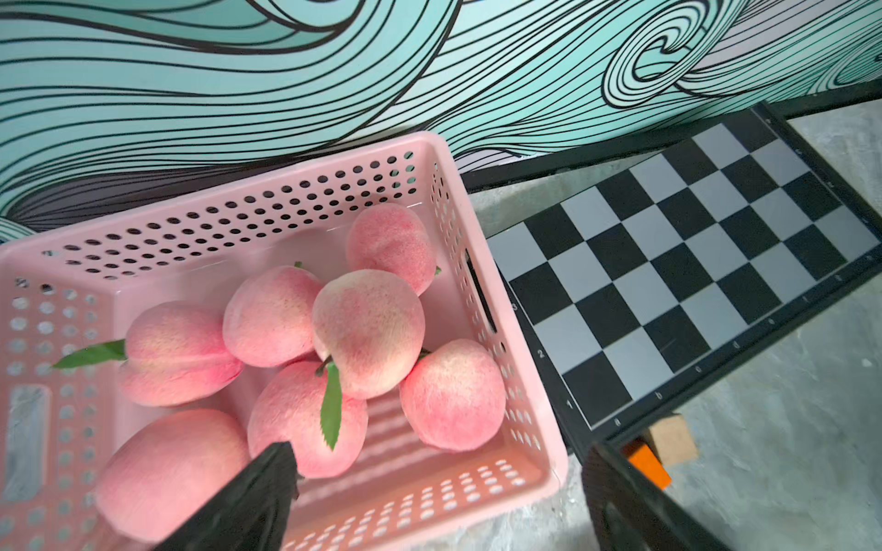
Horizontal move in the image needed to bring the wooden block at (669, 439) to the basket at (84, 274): left.
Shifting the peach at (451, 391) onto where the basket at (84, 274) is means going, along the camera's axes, 306 mm to the left, 71 mm up and 63 mm forward.
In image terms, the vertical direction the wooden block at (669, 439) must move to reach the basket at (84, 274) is up.
